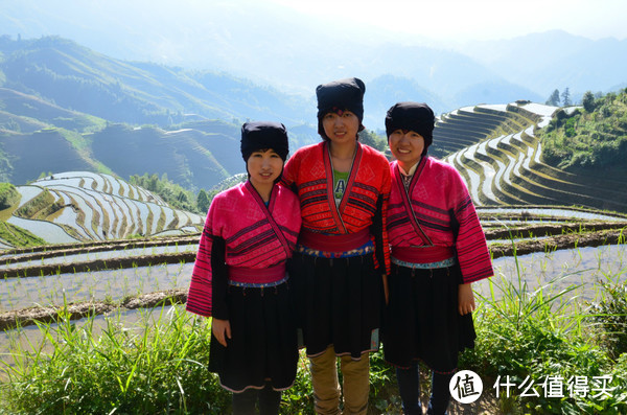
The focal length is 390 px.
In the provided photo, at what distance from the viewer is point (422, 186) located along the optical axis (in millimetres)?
2084

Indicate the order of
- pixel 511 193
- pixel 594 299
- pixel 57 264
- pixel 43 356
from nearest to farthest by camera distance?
1. pixel 43 356
2. pixel 594 299
3. pixel 57 264
4. pixel 511 193

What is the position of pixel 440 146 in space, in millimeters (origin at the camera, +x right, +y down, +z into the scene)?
(13474, -6432, 41656)

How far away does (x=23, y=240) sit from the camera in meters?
13.9

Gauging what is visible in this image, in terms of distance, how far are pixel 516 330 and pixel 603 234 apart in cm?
457

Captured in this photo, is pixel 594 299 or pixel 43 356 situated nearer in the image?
pixel 43 356

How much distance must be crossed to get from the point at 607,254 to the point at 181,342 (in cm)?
513

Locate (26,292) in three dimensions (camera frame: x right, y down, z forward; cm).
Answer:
(-375, 111, 512)

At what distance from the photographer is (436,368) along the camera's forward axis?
2.14 meters

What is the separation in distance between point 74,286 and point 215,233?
4.30m

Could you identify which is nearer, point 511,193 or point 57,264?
point 57,264

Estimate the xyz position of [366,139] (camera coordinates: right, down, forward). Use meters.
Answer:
(6.16, -7.93, 45.84)

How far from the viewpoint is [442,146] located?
136 ft

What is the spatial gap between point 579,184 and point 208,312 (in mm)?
25604

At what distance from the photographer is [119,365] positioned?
2238 millimetres

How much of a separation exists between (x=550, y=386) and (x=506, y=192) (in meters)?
24.0

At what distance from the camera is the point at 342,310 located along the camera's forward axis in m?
2.08

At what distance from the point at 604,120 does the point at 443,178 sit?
31982 millimetres

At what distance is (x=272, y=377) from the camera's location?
201 cm

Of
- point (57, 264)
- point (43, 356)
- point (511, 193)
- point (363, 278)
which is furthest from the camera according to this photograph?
point (511, 193)

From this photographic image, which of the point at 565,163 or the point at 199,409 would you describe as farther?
the point at 565,163

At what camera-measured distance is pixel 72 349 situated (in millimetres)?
2289

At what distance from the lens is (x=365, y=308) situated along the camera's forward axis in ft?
6.85
